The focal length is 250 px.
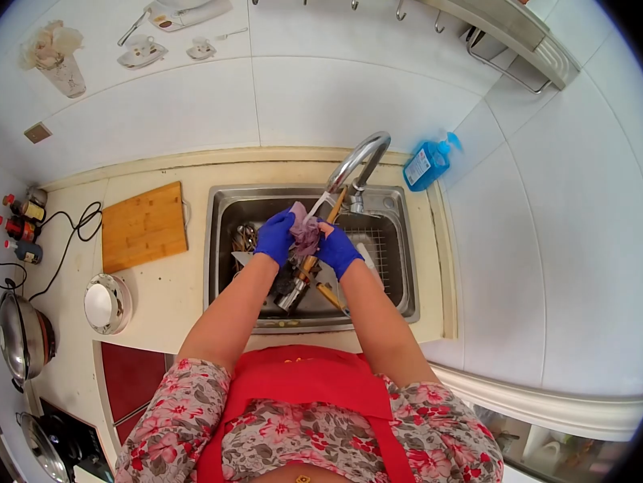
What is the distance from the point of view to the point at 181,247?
62.3cm

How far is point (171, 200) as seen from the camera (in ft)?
2.132

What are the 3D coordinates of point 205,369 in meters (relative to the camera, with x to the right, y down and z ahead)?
(-0.145, 0.164, 0.259)

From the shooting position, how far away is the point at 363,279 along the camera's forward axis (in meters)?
0.432

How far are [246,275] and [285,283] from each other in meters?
0.362

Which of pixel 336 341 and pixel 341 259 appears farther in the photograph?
pixel 336 341

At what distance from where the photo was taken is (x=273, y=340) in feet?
1.941

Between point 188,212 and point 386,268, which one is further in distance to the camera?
point 386,268

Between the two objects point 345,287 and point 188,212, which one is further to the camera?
point 188,212

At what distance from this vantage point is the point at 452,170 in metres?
0.669

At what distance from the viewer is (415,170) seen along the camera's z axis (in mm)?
719

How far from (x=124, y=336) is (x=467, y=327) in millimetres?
1038

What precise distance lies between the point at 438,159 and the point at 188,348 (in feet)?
2.570

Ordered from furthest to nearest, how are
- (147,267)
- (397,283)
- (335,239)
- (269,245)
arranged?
(397,283) → (147,267) → (335,239) → (269,245)

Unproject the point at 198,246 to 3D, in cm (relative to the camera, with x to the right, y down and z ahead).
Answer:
(-34.7, 1.3, 63.7)

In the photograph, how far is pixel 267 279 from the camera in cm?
42.2

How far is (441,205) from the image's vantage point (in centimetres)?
73.8

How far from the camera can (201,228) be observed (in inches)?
25.66

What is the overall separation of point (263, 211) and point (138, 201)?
42.4 cm

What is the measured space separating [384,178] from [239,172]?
1.516 ft

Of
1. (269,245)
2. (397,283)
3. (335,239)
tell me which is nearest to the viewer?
(269,245)

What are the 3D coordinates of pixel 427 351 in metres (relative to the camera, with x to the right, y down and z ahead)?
(0.347, 0.348, 0.687)

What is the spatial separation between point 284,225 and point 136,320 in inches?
22.02
